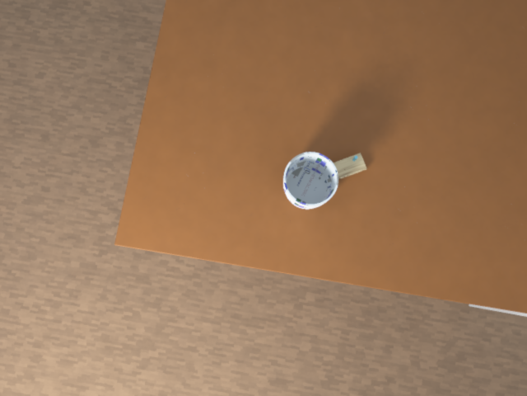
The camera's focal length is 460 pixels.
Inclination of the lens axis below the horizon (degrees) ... 81°
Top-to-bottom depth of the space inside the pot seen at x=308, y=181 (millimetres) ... 112mm
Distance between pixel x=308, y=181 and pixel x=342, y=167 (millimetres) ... 97mm
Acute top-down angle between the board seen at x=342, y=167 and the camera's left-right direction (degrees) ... 20°
